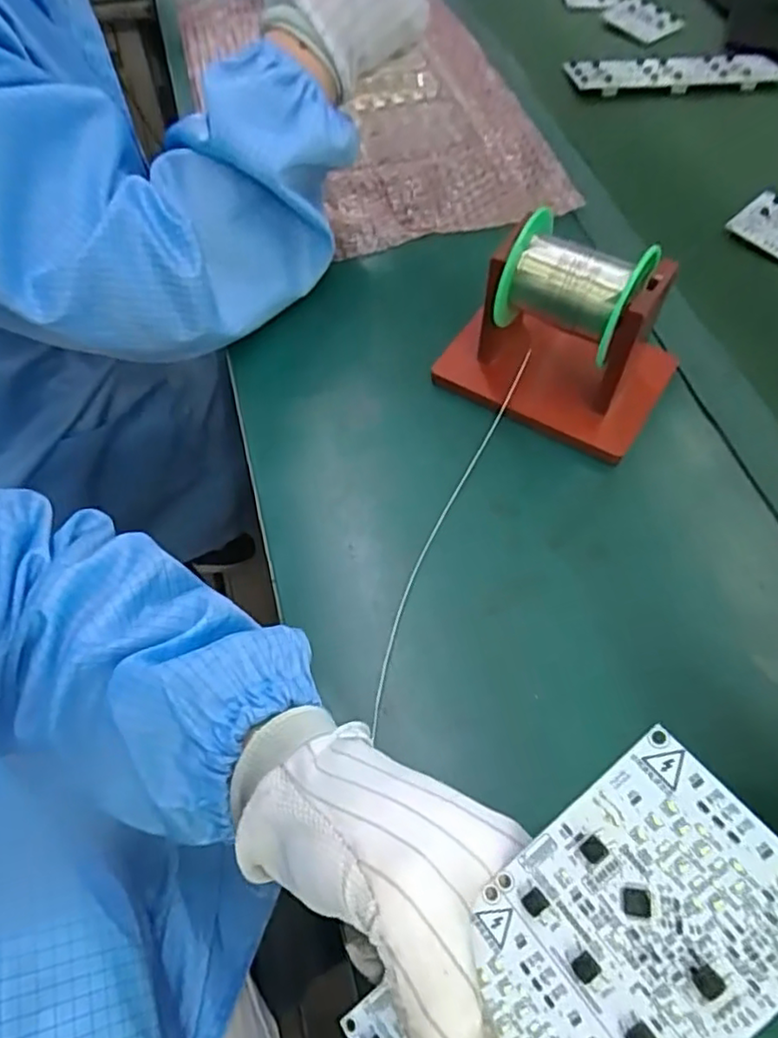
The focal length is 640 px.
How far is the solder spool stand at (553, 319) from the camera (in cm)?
39.3
